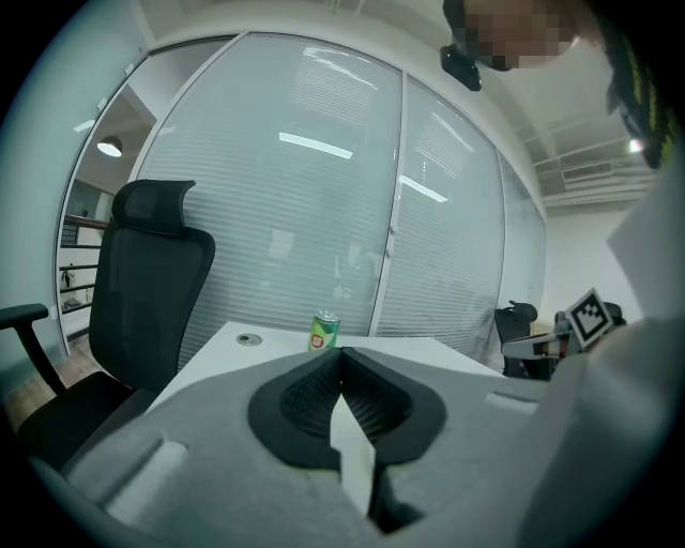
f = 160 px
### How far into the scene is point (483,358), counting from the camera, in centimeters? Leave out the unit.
96.4

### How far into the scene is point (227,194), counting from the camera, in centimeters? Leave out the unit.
45.6

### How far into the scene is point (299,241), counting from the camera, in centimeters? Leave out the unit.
53.9

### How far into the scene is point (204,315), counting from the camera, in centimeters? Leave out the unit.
45.7

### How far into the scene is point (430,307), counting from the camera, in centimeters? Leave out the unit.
72.1

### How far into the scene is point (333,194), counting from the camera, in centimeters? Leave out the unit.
55.9

